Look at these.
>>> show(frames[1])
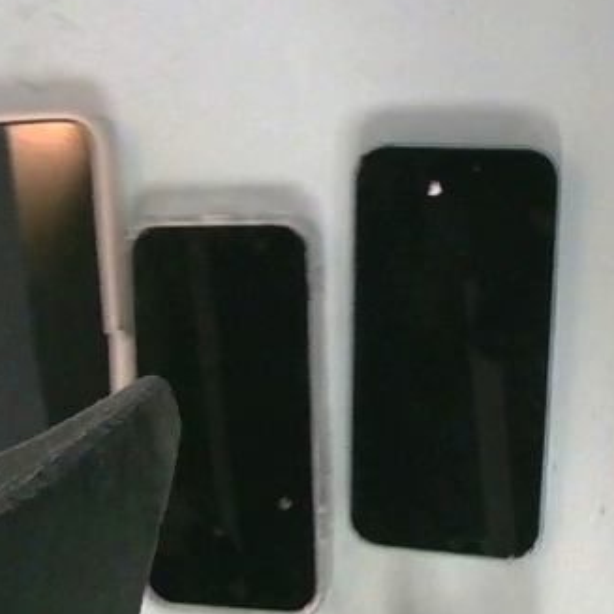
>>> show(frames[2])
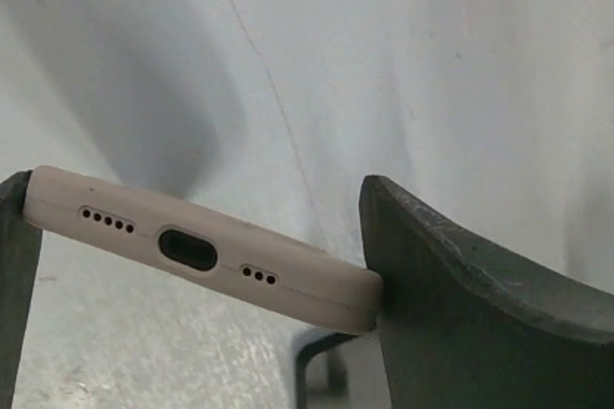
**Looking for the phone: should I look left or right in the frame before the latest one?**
Right.

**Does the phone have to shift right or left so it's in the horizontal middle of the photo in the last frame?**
Right.

